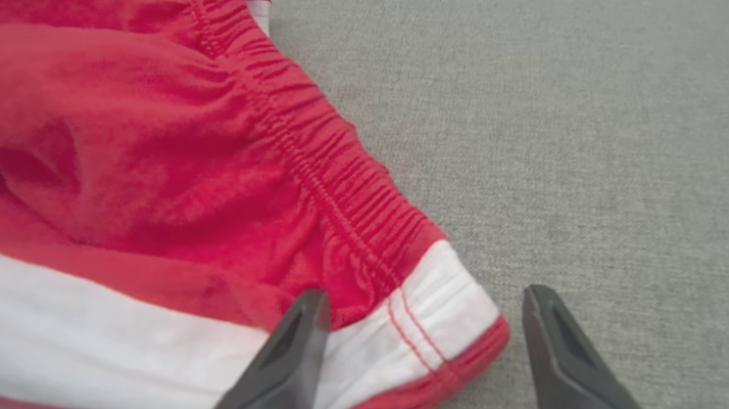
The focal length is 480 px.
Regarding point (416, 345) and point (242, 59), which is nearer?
point (416, 345)

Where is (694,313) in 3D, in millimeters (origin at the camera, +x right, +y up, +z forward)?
(77, -25, 102)

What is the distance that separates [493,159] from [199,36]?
0.345 ft

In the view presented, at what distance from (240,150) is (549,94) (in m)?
0.104

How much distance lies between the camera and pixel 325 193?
5.29 inches

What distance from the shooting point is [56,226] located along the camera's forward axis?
14.4cm

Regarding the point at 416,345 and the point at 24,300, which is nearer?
the point at 416,345

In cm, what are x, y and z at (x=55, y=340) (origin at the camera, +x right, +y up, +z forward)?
(-7.0, -3.1, 11.3)

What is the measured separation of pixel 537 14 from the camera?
0.697ft

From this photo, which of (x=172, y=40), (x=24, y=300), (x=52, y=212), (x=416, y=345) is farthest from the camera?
(x=172, y=40)

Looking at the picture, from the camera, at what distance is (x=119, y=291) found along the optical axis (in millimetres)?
119

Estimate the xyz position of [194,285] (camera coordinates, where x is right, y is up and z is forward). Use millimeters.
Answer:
(-41, -20, 120)

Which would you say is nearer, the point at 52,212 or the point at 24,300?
the point at 24,300

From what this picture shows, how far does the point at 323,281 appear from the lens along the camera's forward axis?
12.4 centimetres

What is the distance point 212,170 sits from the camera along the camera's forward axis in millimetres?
139

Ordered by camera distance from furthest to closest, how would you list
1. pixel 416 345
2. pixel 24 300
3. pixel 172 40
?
pixel 172 40 → pixel 24 300 → pixel 416 345

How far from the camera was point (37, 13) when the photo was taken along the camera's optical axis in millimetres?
176

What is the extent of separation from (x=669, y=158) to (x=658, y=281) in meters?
0.047

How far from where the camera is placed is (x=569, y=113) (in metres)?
0.158

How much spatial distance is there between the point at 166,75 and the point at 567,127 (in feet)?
0.399

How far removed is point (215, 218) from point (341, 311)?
44mm

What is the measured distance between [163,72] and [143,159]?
2.9cm

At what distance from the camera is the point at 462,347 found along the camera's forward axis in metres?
0.095
